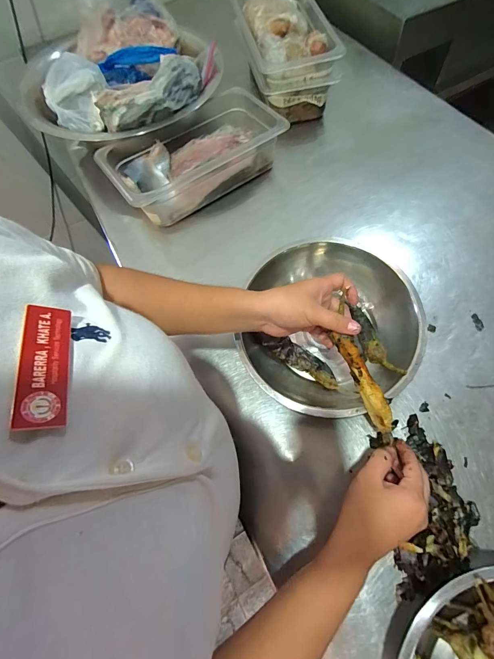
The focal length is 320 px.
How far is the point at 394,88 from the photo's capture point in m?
0.682

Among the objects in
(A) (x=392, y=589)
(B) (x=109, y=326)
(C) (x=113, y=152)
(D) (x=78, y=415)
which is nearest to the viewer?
(D) (x=78, y=415)

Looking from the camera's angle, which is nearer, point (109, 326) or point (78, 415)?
point (78, 415)

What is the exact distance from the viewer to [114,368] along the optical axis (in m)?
0.198

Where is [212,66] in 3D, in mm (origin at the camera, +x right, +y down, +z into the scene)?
(-70, -570, 635)

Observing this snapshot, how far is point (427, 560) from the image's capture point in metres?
0.342

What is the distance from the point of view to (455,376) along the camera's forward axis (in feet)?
1.381

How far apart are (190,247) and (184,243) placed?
0.012 metres

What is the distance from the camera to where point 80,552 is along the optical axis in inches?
6.28

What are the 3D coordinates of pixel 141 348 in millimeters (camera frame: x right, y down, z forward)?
(-65, 9, 215)

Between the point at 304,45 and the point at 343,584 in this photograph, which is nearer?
the point at 343,584

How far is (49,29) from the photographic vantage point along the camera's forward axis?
101.1cm

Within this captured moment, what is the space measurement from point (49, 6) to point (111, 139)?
844mm

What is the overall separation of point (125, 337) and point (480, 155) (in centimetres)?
73.2

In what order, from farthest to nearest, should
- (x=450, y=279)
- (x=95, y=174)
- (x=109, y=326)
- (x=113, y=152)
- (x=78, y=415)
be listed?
(x=95, y=174)
(x=113, y=152)
(x=450, y=279)
(x=109, y=326)
(x=78, y=415)

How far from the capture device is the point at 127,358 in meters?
0.206

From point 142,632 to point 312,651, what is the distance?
18.2cm

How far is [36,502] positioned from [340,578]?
0.246m

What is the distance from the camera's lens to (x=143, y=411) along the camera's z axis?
0.656 feet

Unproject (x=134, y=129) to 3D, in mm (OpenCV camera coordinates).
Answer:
(-196, -365, 559)

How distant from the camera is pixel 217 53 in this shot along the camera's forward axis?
624 mm

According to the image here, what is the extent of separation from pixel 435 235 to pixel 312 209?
22.5 centimetres

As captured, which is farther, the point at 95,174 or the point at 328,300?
the point at 95,174
